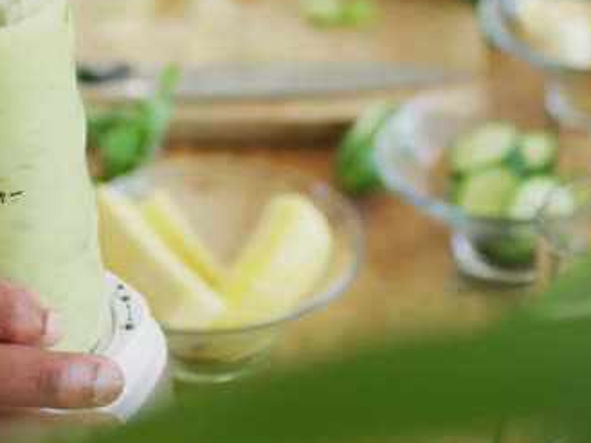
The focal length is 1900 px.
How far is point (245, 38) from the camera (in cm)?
111.1
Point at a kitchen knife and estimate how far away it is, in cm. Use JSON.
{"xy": [263, 81], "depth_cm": 102.4}
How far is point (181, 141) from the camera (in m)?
1.006
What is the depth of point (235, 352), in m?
0.822
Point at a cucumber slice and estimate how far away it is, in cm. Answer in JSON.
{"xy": [487, 148], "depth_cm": 93.0}
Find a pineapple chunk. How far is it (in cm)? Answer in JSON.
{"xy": [154, 267], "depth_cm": 82.8}
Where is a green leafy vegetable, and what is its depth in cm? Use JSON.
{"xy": [134, 130], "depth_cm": 95.0}
